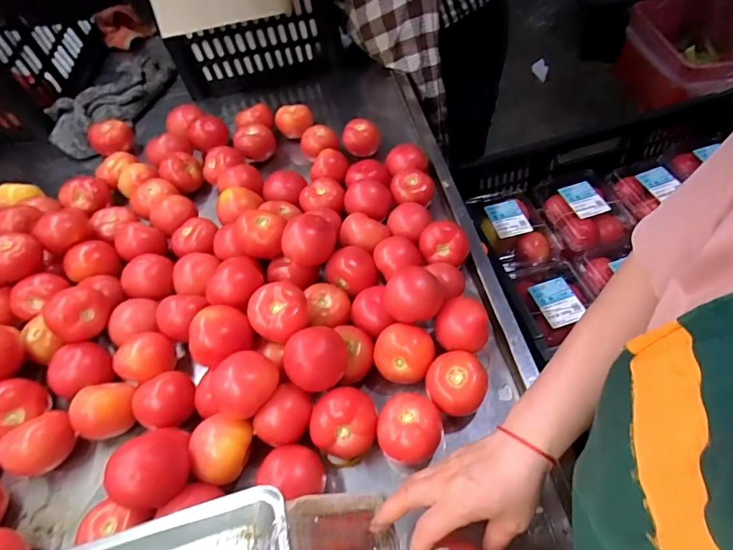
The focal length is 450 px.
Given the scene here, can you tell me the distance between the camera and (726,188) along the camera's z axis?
0.758 ft

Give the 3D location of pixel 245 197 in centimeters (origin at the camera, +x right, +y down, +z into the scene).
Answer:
(-17.7, -11.5, 69.4)

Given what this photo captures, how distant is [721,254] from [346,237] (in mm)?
473

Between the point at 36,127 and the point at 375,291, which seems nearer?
the point at 375,291

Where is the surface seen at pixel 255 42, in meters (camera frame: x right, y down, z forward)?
(-0.215, -0.457, 0.914)

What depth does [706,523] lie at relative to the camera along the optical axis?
0.16 metres

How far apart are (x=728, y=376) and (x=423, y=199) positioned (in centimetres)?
52.0

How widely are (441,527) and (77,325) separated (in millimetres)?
472

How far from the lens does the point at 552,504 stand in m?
0.43

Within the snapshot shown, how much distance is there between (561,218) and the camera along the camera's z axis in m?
0.76

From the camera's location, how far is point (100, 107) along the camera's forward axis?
92.5 centimetres

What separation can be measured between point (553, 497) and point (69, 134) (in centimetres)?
97.3

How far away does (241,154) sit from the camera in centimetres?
78.8

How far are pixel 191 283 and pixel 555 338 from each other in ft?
1.66

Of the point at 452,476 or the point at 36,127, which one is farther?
the point at 36,127

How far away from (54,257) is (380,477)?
53.7cm

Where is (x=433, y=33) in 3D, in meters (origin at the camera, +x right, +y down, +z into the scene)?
(0.132, -0.467, 0.863)

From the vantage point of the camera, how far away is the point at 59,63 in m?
1.02

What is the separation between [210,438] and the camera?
46.7 cm

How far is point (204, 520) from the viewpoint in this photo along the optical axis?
37.5 centimetres

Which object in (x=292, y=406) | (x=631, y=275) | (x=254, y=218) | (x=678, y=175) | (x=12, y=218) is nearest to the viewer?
(x=631, y=275)

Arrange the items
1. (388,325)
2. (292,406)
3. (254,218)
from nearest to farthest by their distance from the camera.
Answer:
(292,406), (388,325), (254,218)

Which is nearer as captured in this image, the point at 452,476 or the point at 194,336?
the point at 452,476
